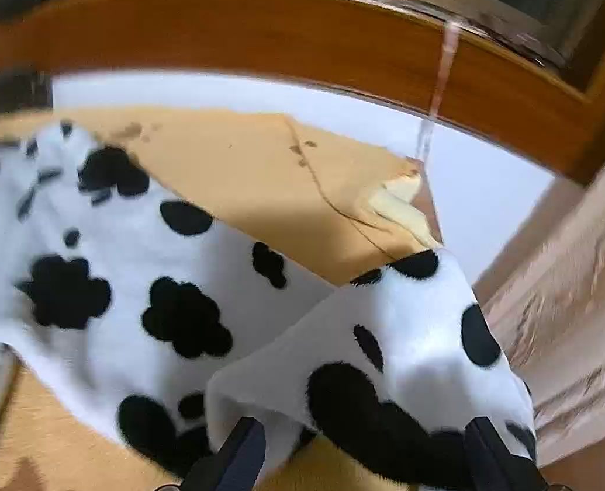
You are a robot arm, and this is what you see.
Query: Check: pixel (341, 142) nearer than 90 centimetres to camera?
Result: yep
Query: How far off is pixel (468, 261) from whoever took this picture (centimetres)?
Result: 60.6
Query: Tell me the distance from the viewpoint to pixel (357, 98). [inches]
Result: 17.0
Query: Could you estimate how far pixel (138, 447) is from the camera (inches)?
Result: 6.0
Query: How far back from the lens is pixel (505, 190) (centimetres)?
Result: 48.6
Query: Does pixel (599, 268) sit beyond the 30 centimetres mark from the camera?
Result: yep
